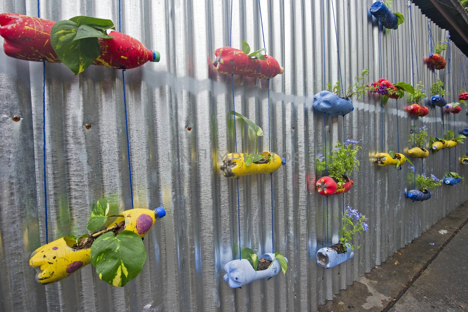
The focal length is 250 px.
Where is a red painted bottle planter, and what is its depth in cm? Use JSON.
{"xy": [245, 64], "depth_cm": 83.6}
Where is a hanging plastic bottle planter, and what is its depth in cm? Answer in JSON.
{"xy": [99, 247], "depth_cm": 54.7}
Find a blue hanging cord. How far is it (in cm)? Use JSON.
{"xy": [397, 100], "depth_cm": 157.6}
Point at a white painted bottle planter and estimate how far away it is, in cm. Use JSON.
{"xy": [248, 272], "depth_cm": 85.7}
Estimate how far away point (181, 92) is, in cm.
83.1
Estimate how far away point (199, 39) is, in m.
0.855
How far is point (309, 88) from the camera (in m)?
1.132
